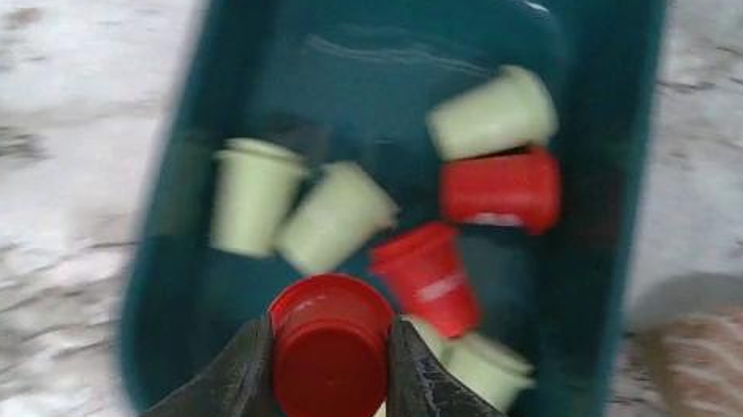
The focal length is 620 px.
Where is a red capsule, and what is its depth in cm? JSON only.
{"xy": [331, 340], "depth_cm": 12.2}
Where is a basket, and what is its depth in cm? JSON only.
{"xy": [369, 40], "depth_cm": 28.4}
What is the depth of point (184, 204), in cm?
22.9
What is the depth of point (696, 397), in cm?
23.0
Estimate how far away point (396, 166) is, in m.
0.276
